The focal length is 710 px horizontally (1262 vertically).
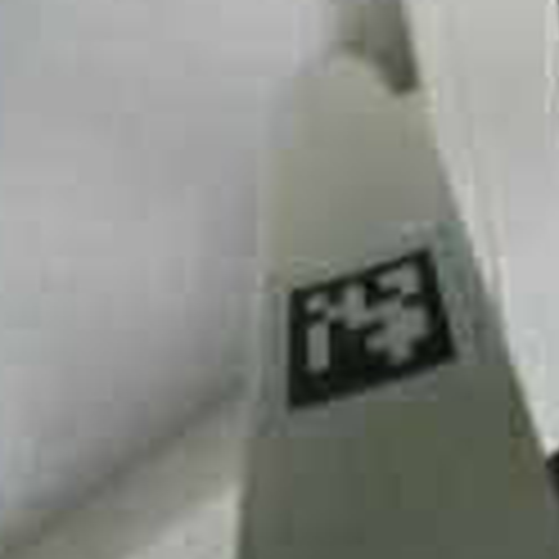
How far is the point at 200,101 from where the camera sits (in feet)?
0.554

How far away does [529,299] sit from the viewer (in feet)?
0.488

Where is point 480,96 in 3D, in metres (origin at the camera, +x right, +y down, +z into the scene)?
(0.040, -0.021, 0.140)

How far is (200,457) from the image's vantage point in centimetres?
17.3

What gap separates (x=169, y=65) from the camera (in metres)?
0.167

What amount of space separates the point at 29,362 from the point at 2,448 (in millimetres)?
15

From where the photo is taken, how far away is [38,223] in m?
0.175

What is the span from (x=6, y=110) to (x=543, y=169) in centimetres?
11.8

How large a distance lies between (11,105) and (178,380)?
5.1 centimetres

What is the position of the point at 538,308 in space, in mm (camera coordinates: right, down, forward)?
(56, 3, 149)

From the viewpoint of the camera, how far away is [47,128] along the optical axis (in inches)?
6.72

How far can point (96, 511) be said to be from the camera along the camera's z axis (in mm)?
183

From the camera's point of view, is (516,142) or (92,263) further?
(92,263)

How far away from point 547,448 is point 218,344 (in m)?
0.081

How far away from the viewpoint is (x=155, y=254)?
0.176 m

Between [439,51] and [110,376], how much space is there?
9.3 cm

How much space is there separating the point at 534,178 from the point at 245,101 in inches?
2.61

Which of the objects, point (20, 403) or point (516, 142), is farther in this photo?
point (20, 403)

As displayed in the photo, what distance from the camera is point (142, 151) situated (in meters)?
0.172

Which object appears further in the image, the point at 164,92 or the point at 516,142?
the point at 164,92

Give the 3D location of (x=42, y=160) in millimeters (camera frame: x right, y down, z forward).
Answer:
(-53, -15, 172)
